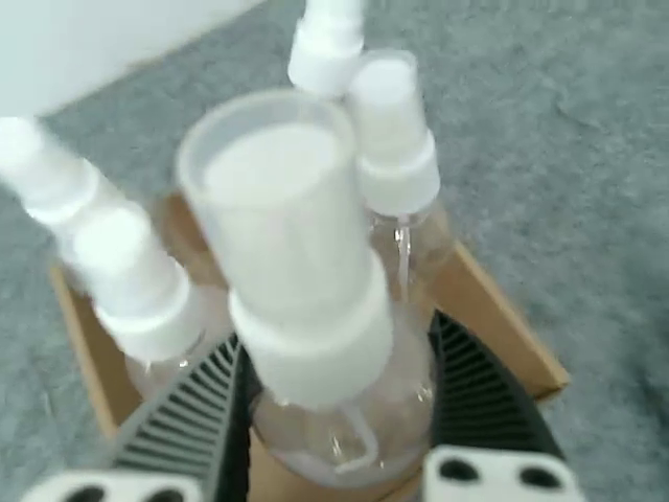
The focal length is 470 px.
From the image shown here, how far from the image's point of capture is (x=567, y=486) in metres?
0.07

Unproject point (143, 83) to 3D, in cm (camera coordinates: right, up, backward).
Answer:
(-13.8, 12.6, -34.7)

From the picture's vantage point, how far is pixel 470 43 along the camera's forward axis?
339 millimetres

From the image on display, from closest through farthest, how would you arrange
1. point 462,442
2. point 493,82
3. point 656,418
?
point 462,442 → point 656,418 → point 493,82

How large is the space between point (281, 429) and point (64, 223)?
3.95 inches

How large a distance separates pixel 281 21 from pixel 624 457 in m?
0.36

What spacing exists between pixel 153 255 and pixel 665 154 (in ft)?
1.01

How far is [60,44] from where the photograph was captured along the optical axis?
0.33 metres

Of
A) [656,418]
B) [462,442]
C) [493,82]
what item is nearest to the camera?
[462,442]

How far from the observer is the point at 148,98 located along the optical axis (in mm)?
342

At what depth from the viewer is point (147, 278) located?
0.13 m

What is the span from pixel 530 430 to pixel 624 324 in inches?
8.09

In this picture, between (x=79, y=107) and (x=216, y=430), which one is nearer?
(x=216, y=430)

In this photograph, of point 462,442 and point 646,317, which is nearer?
point 462,442

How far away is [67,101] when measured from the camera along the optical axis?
35.4 centimetres

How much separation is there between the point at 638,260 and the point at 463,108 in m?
0.14

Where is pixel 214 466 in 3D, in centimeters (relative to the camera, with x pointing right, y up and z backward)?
(-2.0, -3.5, -7.9)

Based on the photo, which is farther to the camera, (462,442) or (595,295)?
(595,295)

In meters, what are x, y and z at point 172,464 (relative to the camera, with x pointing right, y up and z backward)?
(-0.027, -0.035, -0.080)

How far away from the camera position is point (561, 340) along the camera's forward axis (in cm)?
25.3

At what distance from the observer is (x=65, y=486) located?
7.2 cm

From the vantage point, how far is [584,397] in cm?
24.2

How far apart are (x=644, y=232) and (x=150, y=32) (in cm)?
36.4
